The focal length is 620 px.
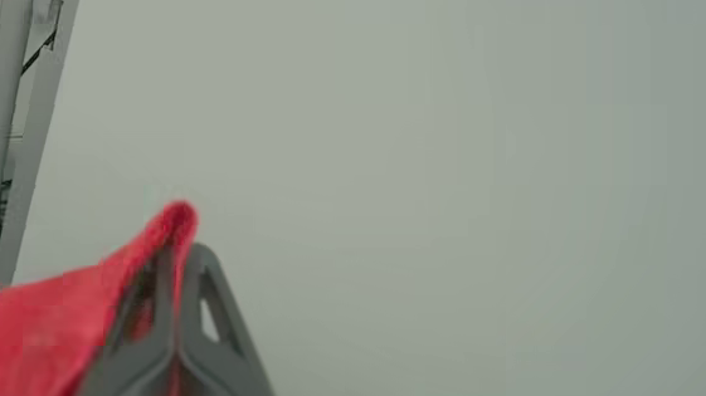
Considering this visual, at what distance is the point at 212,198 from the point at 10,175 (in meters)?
0.157

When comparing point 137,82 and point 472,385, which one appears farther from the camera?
point 472,385

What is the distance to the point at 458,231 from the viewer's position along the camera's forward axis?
47.5cm

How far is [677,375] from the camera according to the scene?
1.792 ft

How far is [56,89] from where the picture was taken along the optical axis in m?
0.395

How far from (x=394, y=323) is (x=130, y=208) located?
0.225 metres

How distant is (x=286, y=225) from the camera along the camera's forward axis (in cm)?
45.9

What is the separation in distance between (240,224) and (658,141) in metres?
0.277

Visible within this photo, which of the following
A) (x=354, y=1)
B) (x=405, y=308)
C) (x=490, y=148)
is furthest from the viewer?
(x=405, y=308)

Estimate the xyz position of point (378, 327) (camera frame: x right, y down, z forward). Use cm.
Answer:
(1.8, 10.2, 50.6)

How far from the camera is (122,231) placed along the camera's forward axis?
447mm

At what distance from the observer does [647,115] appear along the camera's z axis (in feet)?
1.477

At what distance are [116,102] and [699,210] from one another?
402 millimetres

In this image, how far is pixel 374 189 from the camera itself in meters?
0.454

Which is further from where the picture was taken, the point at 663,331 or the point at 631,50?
the point at 663,331

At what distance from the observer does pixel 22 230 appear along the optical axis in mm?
435

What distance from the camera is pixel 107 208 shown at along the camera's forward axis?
43.6cm

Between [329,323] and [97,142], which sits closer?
[97,142]

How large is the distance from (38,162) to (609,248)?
0.413 m

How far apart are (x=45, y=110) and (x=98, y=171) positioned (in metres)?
0.058

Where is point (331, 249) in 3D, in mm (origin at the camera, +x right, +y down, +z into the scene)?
(-17, 38, 472)

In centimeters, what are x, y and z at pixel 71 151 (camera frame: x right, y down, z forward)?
(-20.0, -3.5, 41.4)

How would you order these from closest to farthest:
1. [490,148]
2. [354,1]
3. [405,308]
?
1. [354,1]
2. [490,148]
3. [405,308]
